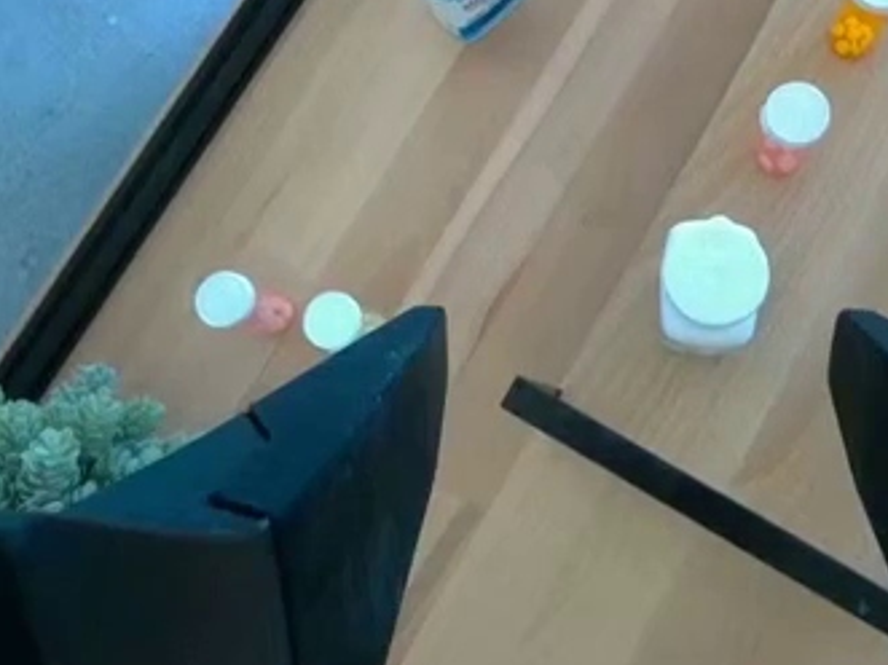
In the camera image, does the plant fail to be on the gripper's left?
no
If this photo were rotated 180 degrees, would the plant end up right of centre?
yes
